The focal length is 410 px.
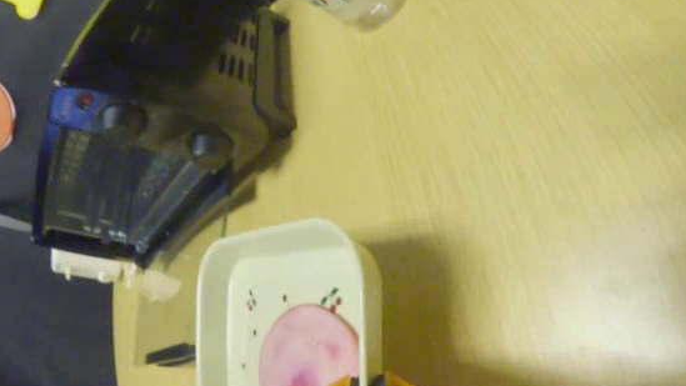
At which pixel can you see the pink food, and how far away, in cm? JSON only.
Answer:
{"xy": [309, 359], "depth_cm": 16.8}

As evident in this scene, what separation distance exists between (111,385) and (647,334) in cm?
142.8

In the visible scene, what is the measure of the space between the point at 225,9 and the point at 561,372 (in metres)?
0.427

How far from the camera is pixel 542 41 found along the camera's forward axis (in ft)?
0.578

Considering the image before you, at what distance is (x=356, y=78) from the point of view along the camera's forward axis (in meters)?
0.285

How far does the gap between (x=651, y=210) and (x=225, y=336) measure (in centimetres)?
23.8

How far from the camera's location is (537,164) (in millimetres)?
165

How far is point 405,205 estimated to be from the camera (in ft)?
0.715

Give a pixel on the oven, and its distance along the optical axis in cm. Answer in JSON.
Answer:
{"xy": [159, 128], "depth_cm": 26.8}

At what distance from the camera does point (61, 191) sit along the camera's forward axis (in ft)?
1.123

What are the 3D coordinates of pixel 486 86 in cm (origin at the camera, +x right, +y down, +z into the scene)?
(7.6, -6.6, 19.7)

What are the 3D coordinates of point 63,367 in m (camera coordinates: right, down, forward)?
(-0.885, 0.584, 0.888)

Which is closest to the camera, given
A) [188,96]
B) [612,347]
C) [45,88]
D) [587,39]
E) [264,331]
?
[612,347]

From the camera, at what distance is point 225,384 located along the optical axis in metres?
0.210

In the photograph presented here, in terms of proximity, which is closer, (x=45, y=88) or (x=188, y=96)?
(x=188, y=96)

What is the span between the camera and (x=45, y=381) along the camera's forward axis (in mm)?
873

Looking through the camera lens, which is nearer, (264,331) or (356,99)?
(264,331)

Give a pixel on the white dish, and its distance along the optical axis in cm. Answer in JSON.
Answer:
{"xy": [259, 290], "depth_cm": 21.7}

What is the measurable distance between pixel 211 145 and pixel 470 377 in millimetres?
247

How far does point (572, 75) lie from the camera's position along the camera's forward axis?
6.29 inches
